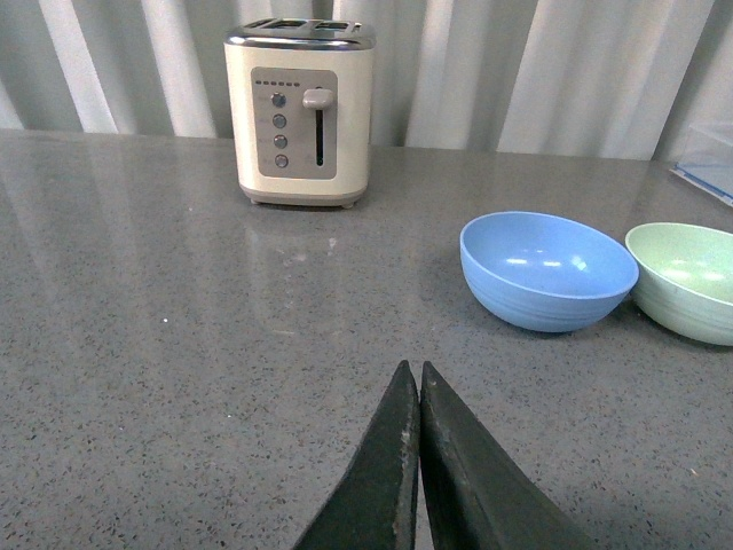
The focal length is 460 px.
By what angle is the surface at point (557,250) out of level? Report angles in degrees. 65 deg
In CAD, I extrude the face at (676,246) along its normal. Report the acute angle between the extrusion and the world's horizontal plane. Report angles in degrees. 28 deg
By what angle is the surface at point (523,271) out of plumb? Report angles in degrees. 75 deg
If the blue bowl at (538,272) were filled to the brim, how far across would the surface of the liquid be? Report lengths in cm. 12.8 cm
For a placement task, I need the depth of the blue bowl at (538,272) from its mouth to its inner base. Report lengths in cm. 4.6 cm
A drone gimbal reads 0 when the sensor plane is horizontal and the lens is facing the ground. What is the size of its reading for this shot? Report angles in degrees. 58 deg
